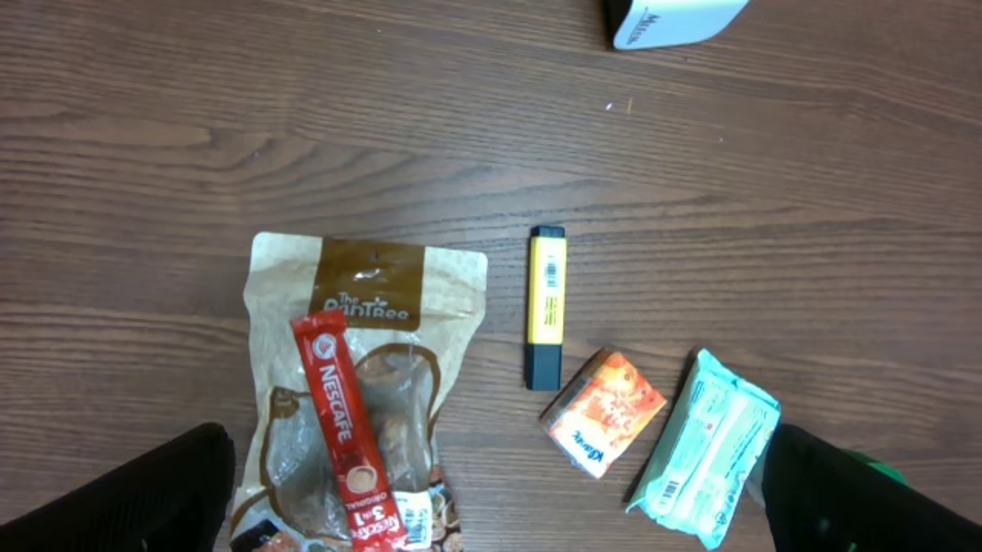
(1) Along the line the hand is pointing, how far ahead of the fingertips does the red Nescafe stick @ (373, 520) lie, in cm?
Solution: 13.8
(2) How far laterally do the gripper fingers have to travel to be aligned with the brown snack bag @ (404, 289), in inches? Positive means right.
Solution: -2.3
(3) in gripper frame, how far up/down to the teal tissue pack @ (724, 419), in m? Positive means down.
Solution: +0.180
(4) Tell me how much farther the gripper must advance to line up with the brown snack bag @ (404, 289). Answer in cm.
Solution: 22.5
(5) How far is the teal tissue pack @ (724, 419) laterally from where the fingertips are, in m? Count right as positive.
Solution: +0.170
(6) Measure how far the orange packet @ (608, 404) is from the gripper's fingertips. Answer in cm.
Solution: 26.9
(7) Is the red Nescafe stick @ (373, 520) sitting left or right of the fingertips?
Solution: left
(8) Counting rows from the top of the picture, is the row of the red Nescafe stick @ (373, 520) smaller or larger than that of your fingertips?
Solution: larger
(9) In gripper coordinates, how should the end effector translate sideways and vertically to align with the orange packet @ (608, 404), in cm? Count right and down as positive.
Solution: +8.1, +15.9
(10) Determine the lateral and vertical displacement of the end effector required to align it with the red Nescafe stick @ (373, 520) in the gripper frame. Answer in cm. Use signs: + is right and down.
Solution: -7.3, +19.8
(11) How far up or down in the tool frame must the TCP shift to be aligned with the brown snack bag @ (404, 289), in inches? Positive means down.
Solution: +3.2
